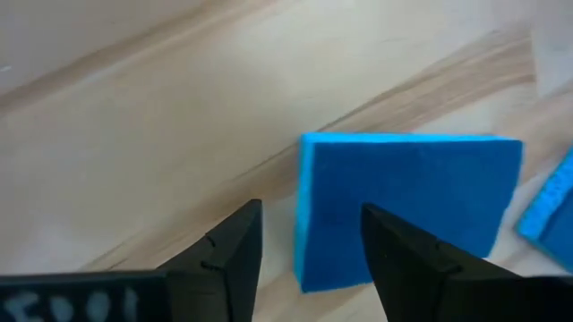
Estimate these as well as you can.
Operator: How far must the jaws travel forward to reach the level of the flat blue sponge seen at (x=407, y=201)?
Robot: Approximately 0.4 inches.
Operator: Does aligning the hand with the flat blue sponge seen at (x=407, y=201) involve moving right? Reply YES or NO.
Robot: YES.
